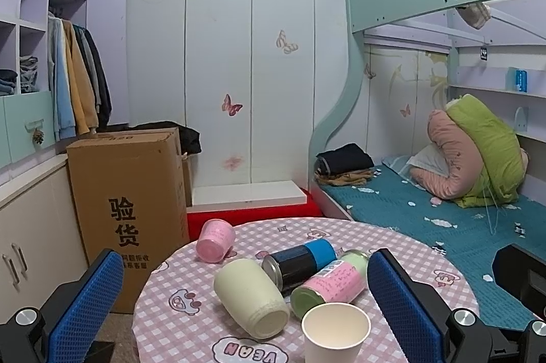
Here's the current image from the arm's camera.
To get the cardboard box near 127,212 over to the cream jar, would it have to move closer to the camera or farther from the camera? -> closer
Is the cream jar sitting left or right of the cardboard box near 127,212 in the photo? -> right
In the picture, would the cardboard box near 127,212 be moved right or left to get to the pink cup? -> right
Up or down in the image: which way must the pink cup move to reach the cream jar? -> down
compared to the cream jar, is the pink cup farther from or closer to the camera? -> farther
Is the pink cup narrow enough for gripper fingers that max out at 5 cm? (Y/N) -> N
